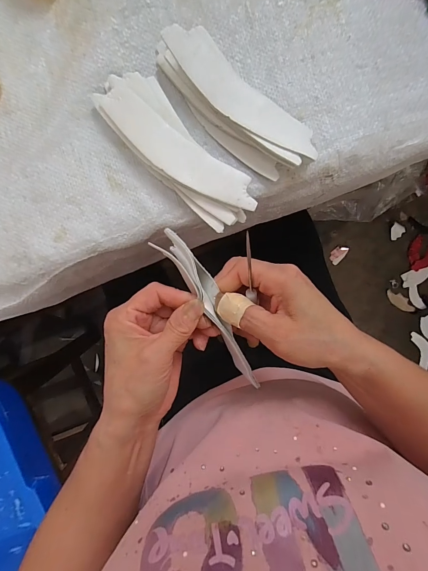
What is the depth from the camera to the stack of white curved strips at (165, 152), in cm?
26.1
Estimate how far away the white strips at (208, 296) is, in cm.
23.3
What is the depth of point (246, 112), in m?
0.242
